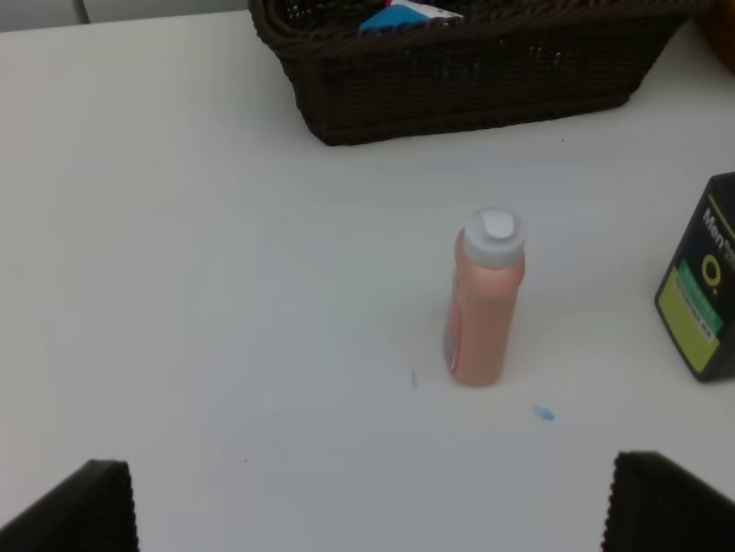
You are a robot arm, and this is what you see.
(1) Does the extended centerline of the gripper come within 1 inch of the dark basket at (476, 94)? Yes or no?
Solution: no
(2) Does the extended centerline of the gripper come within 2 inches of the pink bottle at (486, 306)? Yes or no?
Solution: no
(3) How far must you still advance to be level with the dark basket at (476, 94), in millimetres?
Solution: 427 millimetres
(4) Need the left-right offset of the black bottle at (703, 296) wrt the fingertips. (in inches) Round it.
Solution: right: 7 inches
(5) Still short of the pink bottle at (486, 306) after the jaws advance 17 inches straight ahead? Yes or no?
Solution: no
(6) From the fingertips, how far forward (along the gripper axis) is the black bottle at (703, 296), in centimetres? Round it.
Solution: 26 centimetres
